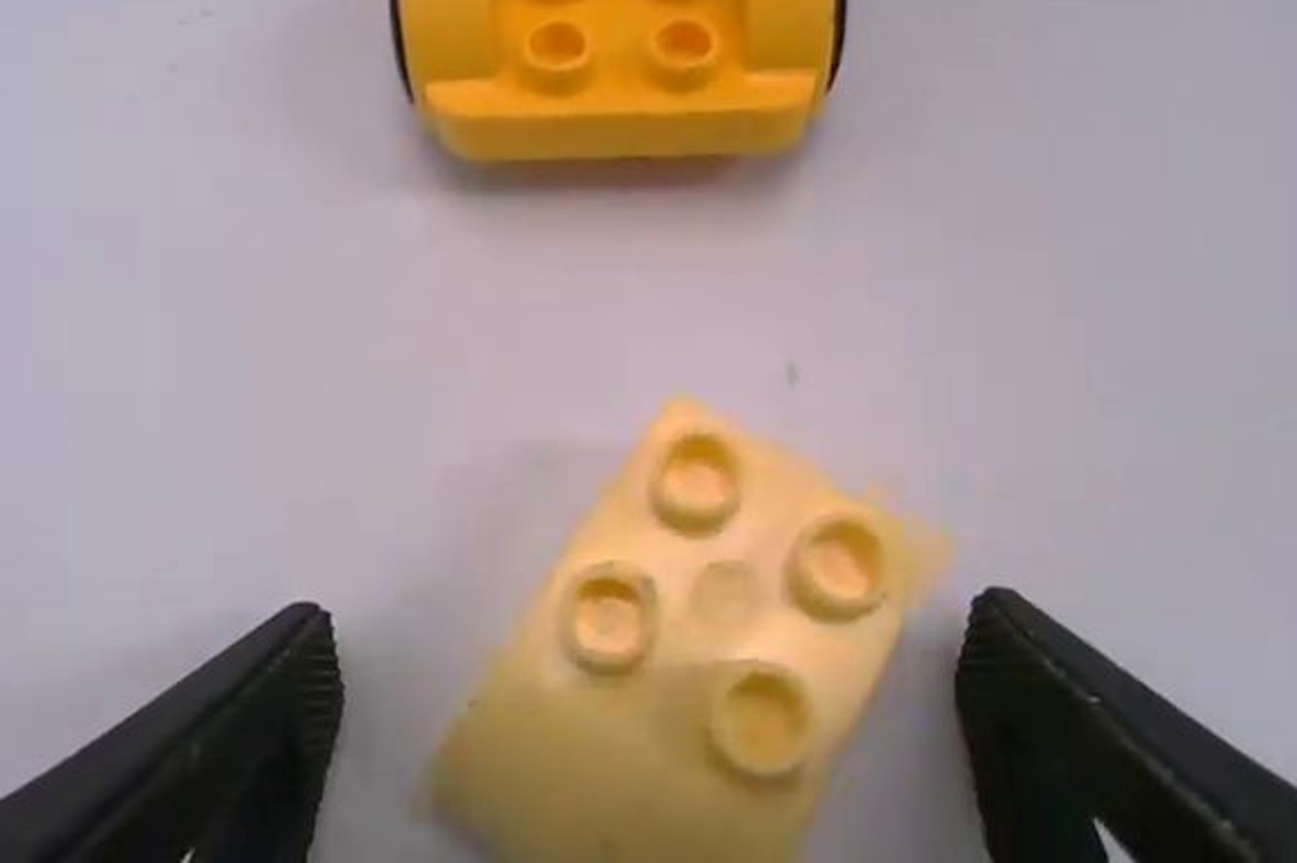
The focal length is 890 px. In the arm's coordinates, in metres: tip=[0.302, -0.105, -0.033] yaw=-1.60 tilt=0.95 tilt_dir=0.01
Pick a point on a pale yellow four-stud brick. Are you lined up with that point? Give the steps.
Pale yellow four-stud brick: at (716, 602)
Going straight down, the gripper lands at: (637, 648)
Offset right in the image ≈ 0.009 m
Offset up in the image ≈ 0.003 m
Image right, in the arm's axes = (cos(yaw), sin(yaw)) = (cos(-1.60), sin(-1.60)) = (-0.029, -1.000)
Image up, in the arm's axes = (-sin(yaw), cos(yaw)) = (1.000, -0.029)
Move = offset right * image right + offset up * image up = 0.009 * (-0.029, -1.000) + 0.003 * (1.000, -0.029) = (0.003, -0.009) m
Target = tip + move = (0.302, -0.105) + (0.003, -0.009) = (0.305, -0.114) m
Length of the move = sqrt(0.003^2 + (-0.009)^2) = 0.009 m
Lined up (within 0.02 m)? 0.009 < 0.02, so yes
